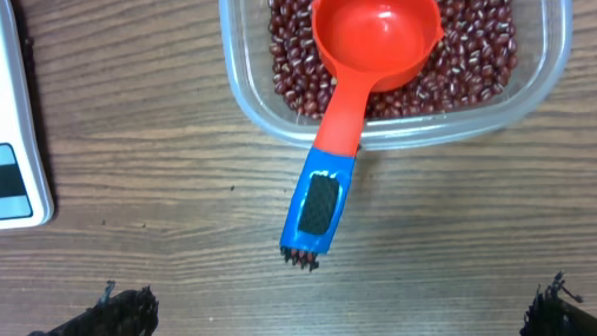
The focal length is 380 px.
In this wrist-cam shot, is the red scoop @ (377, 19) on the left or the right side of the fingers?
right
With respect to the gripper, is the bowl @ (456, 127) located on the left or on the right?
right
Say whether the scale @ (11, 197) is less than 50 cm from the pincer tips. Return a boolean.
true
fingertips to the red scoop @ (377, 19), forward component along the approach axis only? Report lengths in centimetres.
15.9 cm
